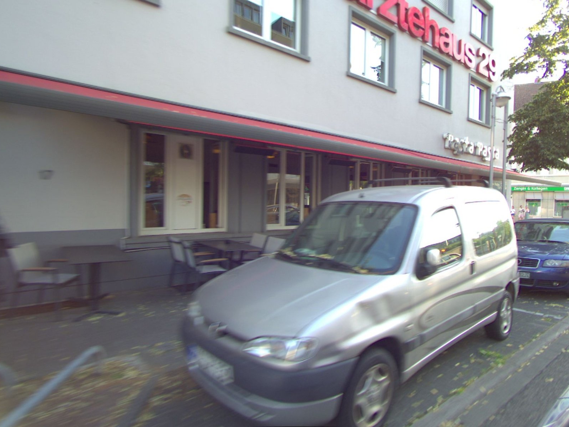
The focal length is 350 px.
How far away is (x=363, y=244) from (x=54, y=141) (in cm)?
453

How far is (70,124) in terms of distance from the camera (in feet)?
17.2

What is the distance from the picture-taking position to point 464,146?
12.5m

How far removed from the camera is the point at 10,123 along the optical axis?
4821 mm

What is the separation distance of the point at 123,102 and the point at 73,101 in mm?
468

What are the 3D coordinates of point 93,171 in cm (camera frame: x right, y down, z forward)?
(-289, -61, 547)

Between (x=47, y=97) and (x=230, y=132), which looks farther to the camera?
(x=230, y=132)

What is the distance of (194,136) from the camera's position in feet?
21.7

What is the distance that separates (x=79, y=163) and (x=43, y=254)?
52.3 inches

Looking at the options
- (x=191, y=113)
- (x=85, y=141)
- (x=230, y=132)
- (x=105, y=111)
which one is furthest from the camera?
(x=85, y=141)

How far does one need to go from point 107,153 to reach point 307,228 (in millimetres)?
3727

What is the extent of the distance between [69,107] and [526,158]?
12813 millimetres

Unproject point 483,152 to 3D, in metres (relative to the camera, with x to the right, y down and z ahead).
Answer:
(7.87, -2.29, 13.58)

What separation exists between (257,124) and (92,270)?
130 inches

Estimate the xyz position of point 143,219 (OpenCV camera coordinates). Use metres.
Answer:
(-2.50, 0.09, 6.37)

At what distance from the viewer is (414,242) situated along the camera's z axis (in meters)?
3.32

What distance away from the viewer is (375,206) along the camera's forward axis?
3.34m

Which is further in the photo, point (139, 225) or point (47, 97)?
point (139, 225)

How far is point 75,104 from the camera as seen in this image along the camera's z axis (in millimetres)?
3607

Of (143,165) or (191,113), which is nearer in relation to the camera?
(191,113)

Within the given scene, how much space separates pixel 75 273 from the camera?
5331 mm

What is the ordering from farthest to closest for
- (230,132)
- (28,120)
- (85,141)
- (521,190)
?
1. (521,190)
2. (85,141)
3. (28,120)
4. (230,132)

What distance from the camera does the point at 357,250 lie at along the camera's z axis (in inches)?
167
